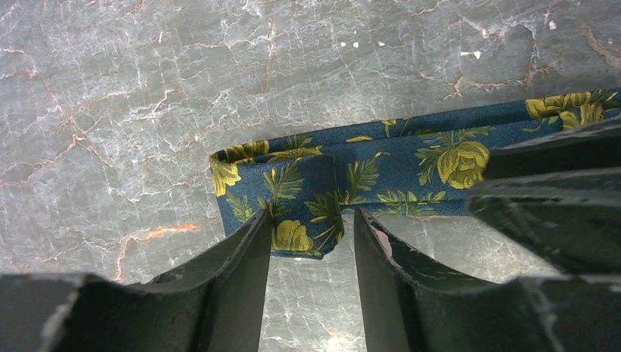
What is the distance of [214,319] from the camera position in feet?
0.207

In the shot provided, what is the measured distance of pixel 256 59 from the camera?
0.192 metres

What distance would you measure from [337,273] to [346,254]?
0.014 meters

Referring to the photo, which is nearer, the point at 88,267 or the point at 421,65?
the point at 421,65

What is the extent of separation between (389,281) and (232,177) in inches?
3.94

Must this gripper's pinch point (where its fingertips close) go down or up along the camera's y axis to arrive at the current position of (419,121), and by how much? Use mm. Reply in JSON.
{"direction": "up", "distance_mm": 47}

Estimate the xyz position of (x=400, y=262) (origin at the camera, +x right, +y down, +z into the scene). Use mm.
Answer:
(23, 23, 85)

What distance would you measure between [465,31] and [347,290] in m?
0.157

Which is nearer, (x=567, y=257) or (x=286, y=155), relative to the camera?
(x=567, y=257)

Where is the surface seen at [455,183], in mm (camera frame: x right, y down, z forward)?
(67, 3, 151)

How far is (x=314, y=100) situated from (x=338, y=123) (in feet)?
0.064

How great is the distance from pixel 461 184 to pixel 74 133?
11.48 inches

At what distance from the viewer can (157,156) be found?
231mm

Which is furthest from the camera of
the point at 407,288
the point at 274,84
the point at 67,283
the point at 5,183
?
the point at 5,183

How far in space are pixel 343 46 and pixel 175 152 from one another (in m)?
0.138

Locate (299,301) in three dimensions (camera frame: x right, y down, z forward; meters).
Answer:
(-0.011, 0.082, 0.210)

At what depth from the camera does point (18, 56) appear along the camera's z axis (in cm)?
26.5

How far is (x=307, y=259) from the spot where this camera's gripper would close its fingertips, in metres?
0.064

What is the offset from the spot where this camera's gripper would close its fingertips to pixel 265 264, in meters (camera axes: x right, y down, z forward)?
(-0.018, 0.015, -0.026)

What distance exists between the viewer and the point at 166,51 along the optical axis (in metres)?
0.214

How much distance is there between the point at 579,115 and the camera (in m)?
0.132

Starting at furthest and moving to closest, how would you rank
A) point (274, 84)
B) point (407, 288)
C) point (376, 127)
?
point (274, 84) → point (376, 127) → point (407, 288)

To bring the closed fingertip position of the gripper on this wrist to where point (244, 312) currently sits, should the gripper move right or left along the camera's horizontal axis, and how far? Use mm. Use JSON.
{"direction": "left", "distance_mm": 18}

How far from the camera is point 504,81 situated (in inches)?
5.93

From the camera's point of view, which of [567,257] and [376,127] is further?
[376,127]

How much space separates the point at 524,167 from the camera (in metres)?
0.100

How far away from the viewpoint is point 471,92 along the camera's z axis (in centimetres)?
15.6
